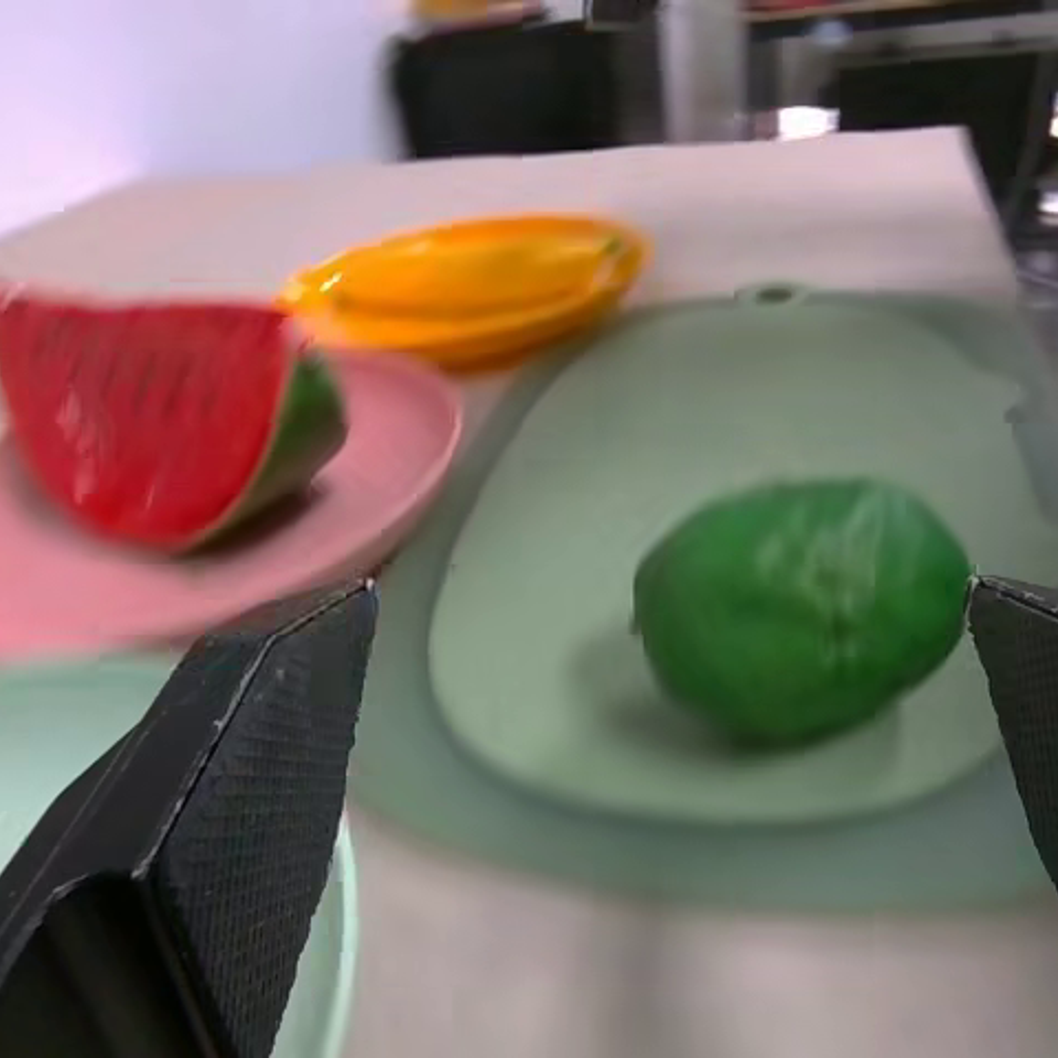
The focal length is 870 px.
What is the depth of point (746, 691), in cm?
16.8
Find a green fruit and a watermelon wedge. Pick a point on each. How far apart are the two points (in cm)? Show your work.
Green fruit: at (796, 605), depth ≈ 16.4 cm
Watermelon wedge: at (164, 419), depth ≈ 26.9 cm
Offset across the image ≈ 17.9 cm
Depth offset = 26.9 − 16.4 = 10.5 cm
Straight-line distance = √(offset across the image² + depth offset²) = √(17.9² + 10.5²) = 20.8 cm
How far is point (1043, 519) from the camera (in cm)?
24.6
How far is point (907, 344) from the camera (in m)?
0.35
